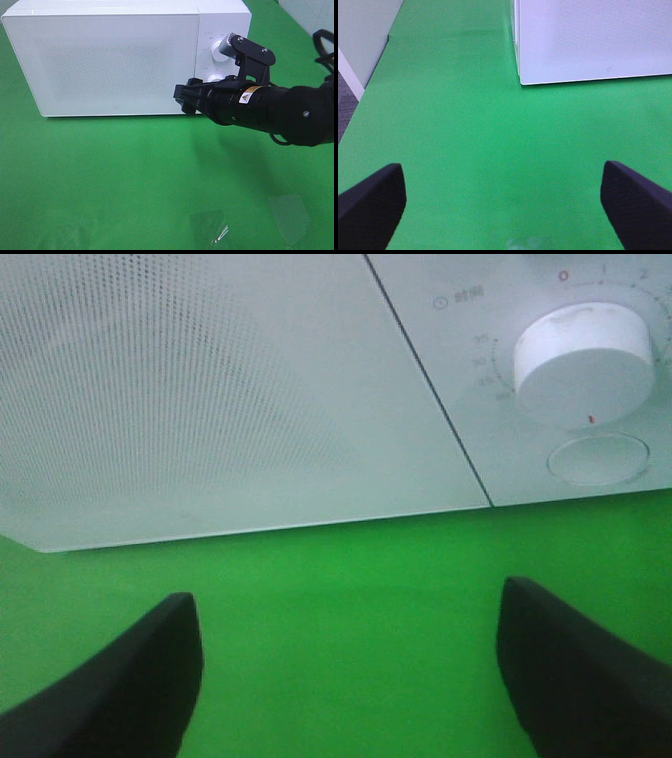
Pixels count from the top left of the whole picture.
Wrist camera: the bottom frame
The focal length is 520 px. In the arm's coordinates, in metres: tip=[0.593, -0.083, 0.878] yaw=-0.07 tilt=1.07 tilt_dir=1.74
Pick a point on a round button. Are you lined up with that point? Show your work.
Round button: pixel (599, 460)
Where the gripper would land if it went straight down: (461, 743)
Error right in the picture ≈ 0.078 m
Error up in the picture ≈ 0.082 m
Picture right, in the arm's axes = (cos(yaw), sin(yaw)) = (cos(-0.07), sin(-0.07)) = (0.998, -0.070)
Picture up, in the arm's axes = (-sin(yaw), cos(yaw)) = (0.070, 0.998)
Move = error right × picture right + error up × picture up = 0.078 × (0.998, -0.070) + 0.082 × (0.070, 0.998) = (0.084, 0.076) m
Target = tip + move = (0.593, -0.083) + (0.084, 0.076) = (0.677, -0.007) m
Length of the move = √(0.084² + 0.076²) = 0.113 m
Lined up (within 0.02 m)? 0.113 ≥ 0.02, so no
